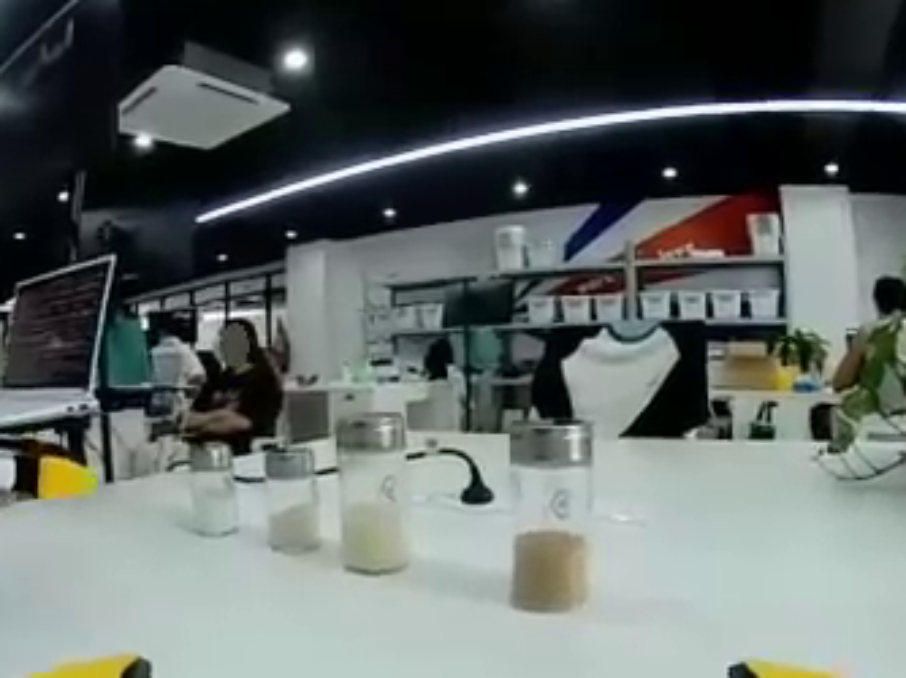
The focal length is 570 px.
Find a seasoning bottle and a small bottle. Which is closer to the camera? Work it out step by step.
Seasoning bottle: pixel (549, 454), depth ~ 34.8 cm
Small bottle: pixel (291, 486), depth ~ 48.4 cm
Comparison: 34.8 < 48.4
Answer: seasoning bottle
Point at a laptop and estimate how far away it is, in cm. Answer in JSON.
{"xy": [55, 329], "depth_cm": 83.6}
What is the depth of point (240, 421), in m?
2.529
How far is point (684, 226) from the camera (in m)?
4.745
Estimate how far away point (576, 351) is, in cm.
137.9
